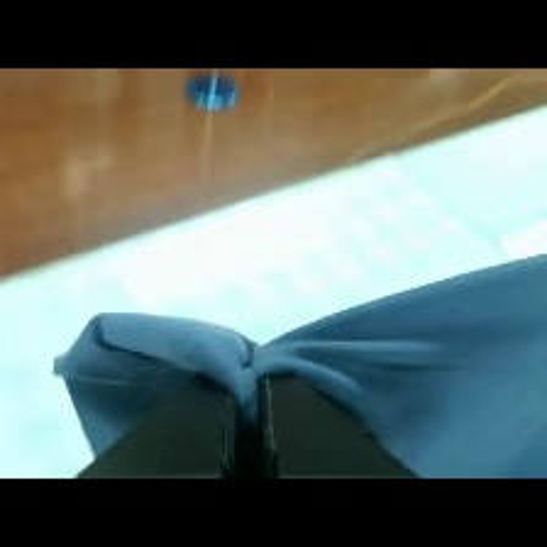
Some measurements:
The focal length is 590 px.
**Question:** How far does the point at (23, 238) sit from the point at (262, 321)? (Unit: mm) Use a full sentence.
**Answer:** In the real scene, the point at (262, 321) and the point at (23, 238) are separated by 306mm, point to point.

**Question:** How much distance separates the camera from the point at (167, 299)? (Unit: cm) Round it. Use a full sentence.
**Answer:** In this image, the depth of the point at (167, 299) is roughly 72cm.

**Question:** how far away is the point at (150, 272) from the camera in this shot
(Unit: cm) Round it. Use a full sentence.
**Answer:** The range from the camera to the point at (150, 272) is 75cm.

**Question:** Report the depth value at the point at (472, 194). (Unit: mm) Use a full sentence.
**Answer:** From the viewpoint of this photo, the point at (472, 194) is 946mm away.

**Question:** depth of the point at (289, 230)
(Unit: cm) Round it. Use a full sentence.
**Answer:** In this image, the depth of the point at (289, 230) is roughly 83cm.

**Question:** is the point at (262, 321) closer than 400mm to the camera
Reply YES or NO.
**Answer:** NO.

